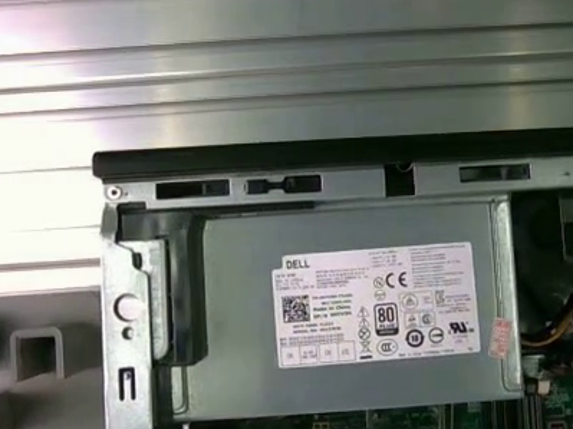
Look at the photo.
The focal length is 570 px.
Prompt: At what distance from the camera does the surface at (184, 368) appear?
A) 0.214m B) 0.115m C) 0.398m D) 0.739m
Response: A) 0.214m

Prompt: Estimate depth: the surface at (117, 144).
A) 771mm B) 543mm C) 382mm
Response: C) 382mm

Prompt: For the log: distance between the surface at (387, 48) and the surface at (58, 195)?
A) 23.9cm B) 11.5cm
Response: A) 23.9cm

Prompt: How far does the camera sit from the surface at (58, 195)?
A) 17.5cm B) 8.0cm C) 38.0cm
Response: C) 38.0cm

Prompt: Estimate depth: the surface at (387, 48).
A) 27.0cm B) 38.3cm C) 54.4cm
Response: B) 38.3cm

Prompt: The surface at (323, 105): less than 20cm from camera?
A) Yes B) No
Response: B) No

